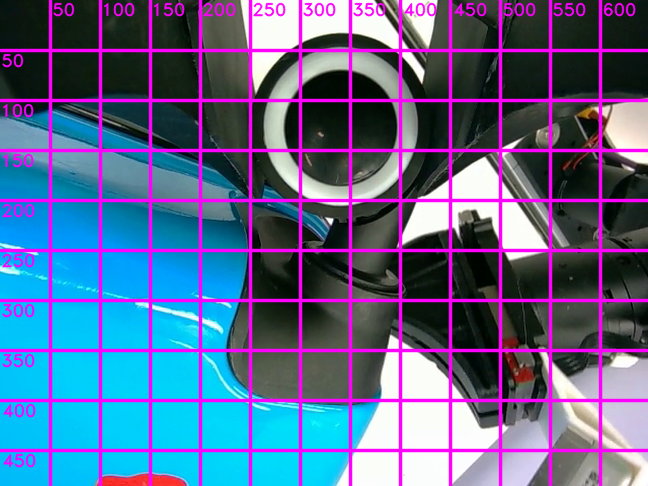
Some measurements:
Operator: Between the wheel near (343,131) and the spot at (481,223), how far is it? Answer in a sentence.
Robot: A straight line from the spot at (481,223) to the wheel near (343,131) would be 5.2in long.
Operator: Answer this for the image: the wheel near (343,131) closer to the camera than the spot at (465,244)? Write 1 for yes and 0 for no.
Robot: 1
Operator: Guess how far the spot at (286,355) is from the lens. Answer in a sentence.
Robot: Judging by eye, the spot at (286,355) is 5.2in from the camera.
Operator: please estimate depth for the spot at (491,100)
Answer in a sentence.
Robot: Seen from the camera, the spot at (491,100) lies at a depth of 3.0in.
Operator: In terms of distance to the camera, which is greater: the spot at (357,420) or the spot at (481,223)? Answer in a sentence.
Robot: Of the spot at (357,420) and the spot at (481,223), the one farther from the camera is the spot at (481,223).
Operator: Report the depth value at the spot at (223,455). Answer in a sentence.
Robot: The spot at (223,455) sits 5.3in from the camera.
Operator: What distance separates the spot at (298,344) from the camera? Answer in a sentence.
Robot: In camera coordinates, the spot at (298,344) has a depth of 5.2in.
